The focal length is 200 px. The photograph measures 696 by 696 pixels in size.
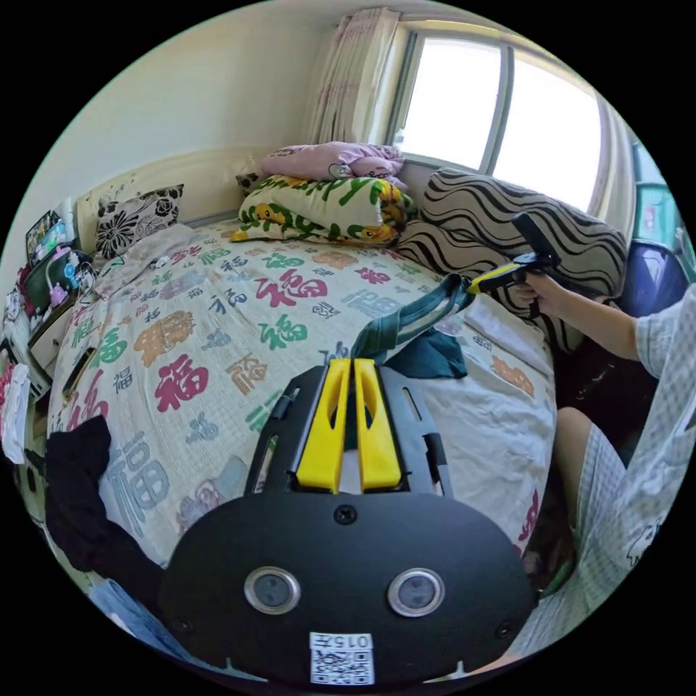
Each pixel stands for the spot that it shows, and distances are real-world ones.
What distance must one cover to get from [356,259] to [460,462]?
0.854 metres

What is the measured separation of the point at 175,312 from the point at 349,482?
0.658 m

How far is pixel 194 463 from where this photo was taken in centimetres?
24.5

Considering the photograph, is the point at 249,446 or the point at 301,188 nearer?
the point at 249,446

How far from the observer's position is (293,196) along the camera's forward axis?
2.737 ft

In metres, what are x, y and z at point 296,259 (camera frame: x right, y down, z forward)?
(-0.227, -0.388, 0.771)

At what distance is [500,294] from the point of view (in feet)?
2.552

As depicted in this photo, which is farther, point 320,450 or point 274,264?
point 274,264

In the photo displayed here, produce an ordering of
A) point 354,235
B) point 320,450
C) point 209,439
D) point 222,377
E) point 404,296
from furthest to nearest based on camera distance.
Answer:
point 354,235
point 404,296
point 222,377
point 209,439
point 320,450

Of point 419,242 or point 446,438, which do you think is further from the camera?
point 419,242

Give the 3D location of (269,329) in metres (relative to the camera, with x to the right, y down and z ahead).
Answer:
(-0.200, -0.060, 0.468)

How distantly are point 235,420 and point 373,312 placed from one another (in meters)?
0.447

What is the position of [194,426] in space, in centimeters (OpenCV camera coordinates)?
(-28.0, 12.8, 28.6)

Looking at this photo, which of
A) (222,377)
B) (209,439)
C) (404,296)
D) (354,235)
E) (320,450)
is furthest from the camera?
(354,235)

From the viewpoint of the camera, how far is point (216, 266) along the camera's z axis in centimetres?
67.4

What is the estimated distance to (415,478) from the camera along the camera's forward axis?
59mm

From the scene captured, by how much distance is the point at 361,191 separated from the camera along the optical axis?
737mm

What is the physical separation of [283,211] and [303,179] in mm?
249

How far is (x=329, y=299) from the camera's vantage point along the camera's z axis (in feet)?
1.947

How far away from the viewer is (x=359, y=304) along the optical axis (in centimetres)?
59.8

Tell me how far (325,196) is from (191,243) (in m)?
0.823

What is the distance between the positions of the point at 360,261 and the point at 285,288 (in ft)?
1.344

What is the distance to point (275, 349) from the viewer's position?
0.430 m
